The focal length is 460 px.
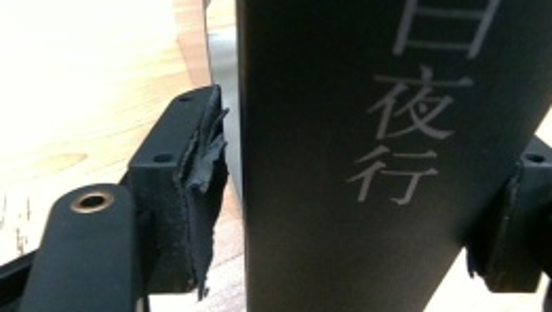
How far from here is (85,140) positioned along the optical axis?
20.9cm

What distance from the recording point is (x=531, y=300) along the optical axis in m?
0.16

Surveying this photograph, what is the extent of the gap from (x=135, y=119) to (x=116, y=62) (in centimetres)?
4.9

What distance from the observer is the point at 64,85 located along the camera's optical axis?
9.29 inches

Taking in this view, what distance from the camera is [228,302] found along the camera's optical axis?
0.16 meters

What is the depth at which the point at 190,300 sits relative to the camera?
0.16m

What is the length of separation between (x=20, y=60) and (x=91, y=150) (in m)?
0.09

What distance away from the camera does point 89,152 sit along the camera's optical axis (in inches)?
8.05

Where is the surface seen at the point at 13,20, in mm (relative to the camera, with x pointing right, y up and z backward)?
(-158, 82, -277)

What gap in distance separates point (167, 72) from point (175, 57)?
0.045 feet

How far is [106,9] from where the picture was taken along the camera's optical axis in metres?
0.29

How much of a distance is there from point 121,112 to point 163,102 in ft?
0.07

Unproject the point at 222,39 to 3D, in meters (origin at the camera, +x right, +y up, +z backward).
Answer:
(-0.031, 0.069, -0.267)

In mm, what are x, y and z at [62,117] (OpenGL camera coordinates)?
(-101, 19, -220)

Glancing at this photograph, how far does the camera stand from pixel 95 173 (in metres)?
0.20

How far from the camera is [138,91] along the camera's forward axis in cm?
23.3

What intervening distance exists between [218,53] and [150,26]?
0.05 m
